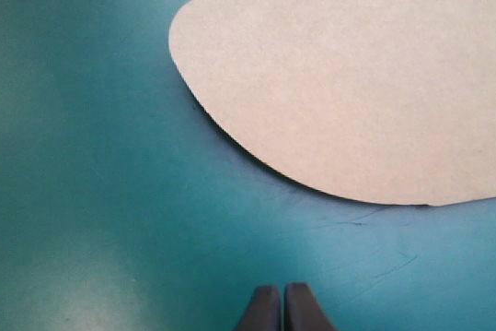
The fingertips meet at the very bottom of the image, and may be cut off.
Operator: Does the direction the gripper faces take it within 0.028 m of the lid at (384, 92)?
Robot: no
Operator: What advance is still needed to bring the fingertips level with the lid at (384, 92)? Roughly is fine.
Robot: Roughly 9 cm.
